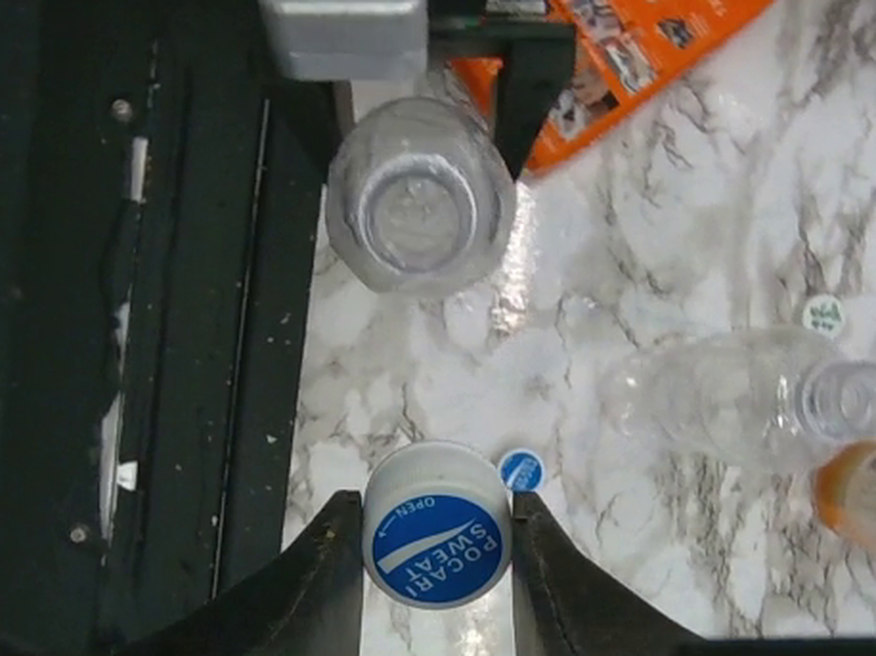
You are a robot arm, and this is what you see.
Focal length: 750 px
Question: How far to go forward till I'm level with the orange box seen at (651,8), in mm?
Answer: 368 millimetres

Question: To get my fingers lined up with the orange box, which way and how far do I move sideways, in mm?
Answer: right 112 millimetres

